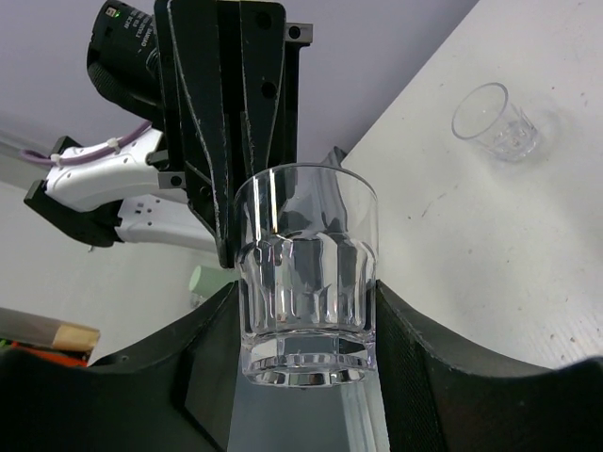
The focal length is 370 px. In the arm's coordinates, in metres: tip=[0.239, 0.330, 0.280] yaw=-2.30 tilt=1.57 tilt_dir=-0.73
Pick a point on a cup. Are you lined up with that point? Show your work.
Cup: pixel (306, 217)
Going straight down, the gripper lands at: (305, 276)
Gap right in the picture ~ 0.024 m
Gap up in the picture ~ 0.006 m
Picture right, in the arm's axes = (cos(yaw), sin(yaw)) = (cos(-2.30), sin(-2.30)) = (-0.666, -0.746)
Picture up, in the arm's axes = (-sin(yaw), cos(yaw)) = (0.746, -0.666)
Move = gap right * picture right + gap up * picture up = 0.024 * (-0.666, -0.746) + 0.006 * (0.746, -0.666) = (-0.012, -0.022) m
Goal = tip + move = (0.239, 0.330) + (-0.012, -0.022) = (0.227, 0.308) m
Length of the move = sqrt((-0.012)**2 + (-0.022)**2) = 0.025 m
Lined up (within 0.02 m)? 0.025 >= 0.02, so no
